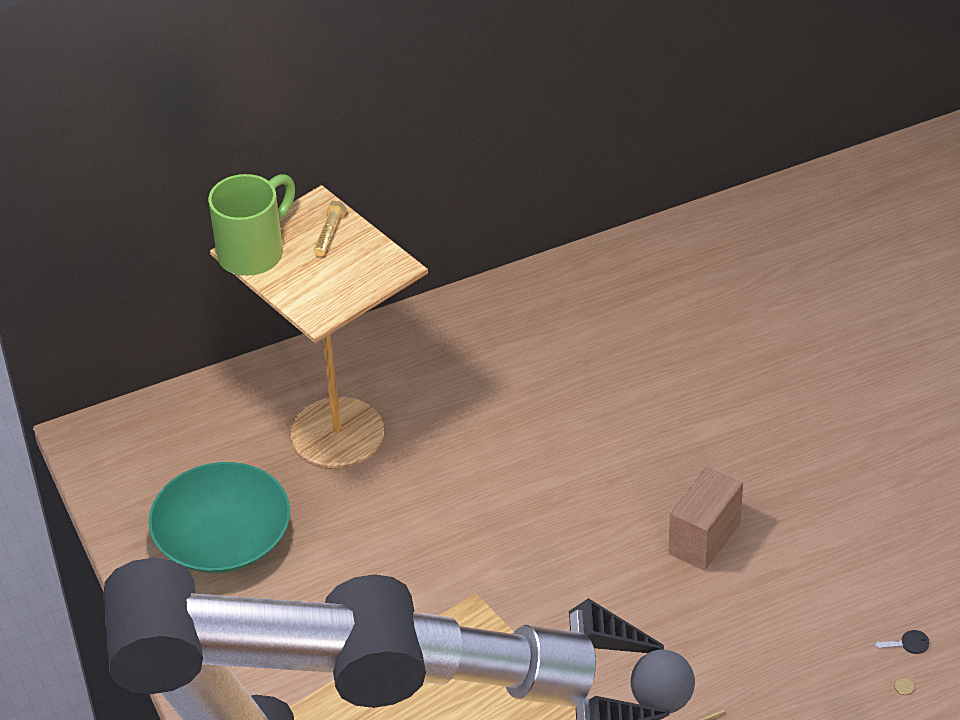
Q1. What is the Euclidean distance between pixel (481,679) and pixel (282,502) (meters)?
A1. approx. 0.50 metres

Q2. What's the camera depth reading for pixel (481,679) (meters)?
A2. approx. 2.14 metres

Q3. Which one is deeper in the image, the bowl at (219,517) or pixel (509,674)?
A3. the bowl at (219,517)

